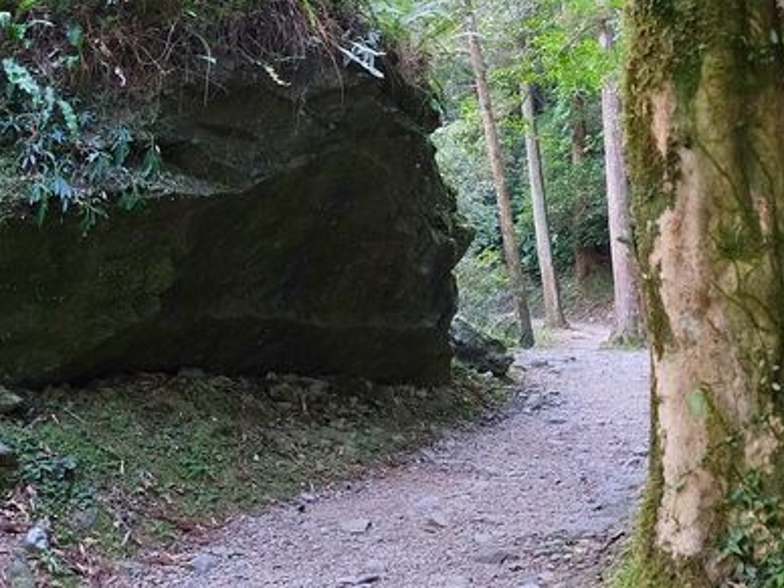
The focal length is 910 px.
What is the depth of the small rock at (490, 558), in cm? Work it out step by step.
Edge pixels: (474, 557), (509, 557)
Real size ≈ 15.9 cm
Size in pixels = 509 - 474 = 35 px
Distance from the camera = focal length × real size / size in pixels = 910 × 15.9 / 35 = 413.4 cm
